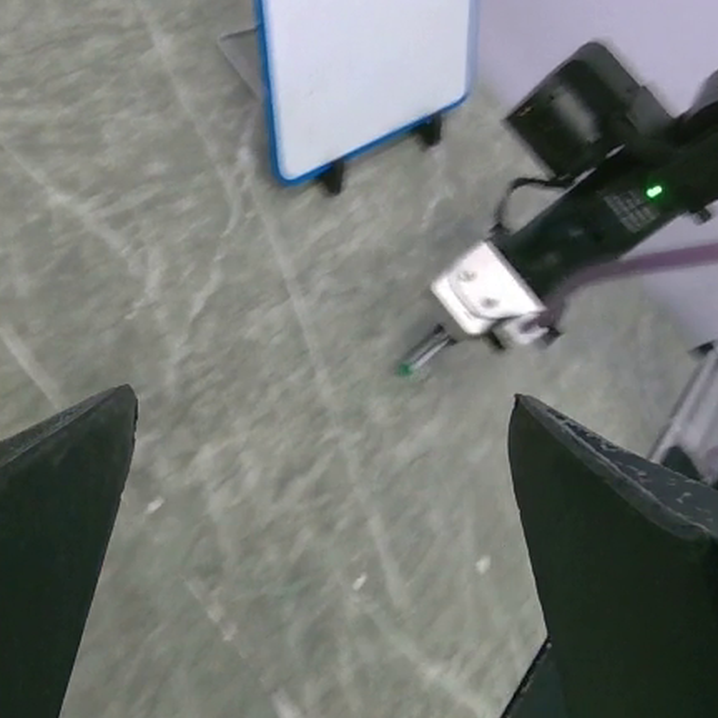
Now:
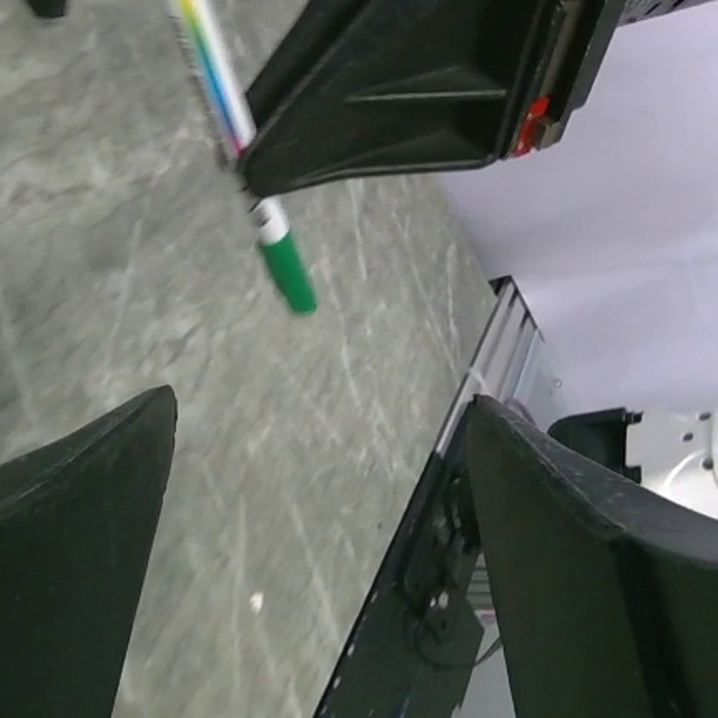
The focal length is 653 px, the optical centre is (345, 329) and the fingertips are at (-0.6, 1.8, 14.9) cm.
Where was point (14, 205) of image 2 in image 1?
[319, 303]
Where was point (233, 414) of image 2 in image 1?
[459, 434]
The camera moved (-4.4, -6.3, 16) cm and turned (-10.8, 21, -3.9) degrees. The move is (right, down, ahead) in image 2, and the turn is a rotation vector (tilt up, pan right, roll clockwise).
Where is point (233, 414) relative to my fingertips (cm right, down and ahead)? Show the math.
In image 1: (459, 434)
Lens distortion: small
Without the rotation = (459, 434) rotated by (10.8, -21, 3.9) degrees = (213, 308)
Shift in y = 308 - 414 = -106 px
Pixels from centre = 308 - 329 = -21 px
Depth = (focal length * move down - pixels from centre * move ahead) / shift = (653 * (-6.3) - (-21) * 16) / (-106) = (-4113.9 - (-336)) / (-106) = -3777.9 / (-106) = 35.6 cm
Right of the camera = (x - centre x) * depth / focal length = (233 - 345) * 35.6 / 653 = -6.1 cm
Down from the camera = (y - centre y) * depth / focal length = (414 - 329) * 35.6 / 653 = 4.6 cm
From the fingertips = (right, down, depth) - fingertips = (-6.1, 4.6, 35.6) - (-0.6, 1.8, 14.9) = (-5.5, 2.8, 20.7) cm
Between the fingers? no
